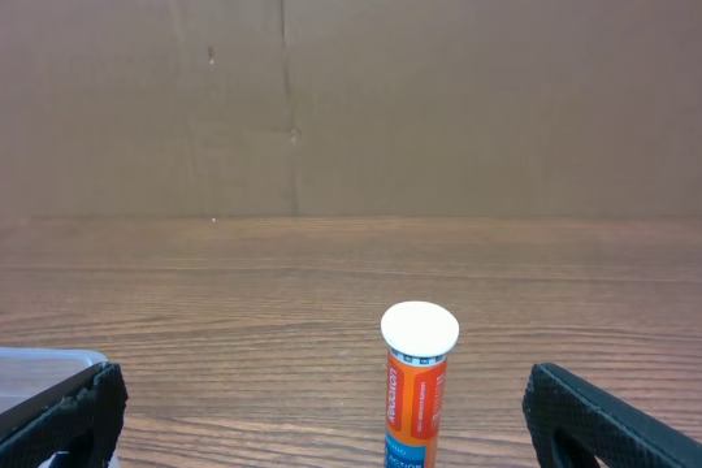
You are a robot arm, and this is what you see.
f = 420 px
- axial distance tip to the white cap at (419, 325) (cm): 9
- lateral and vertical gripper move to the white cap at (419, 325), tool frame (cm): 5 to the right, 5 down
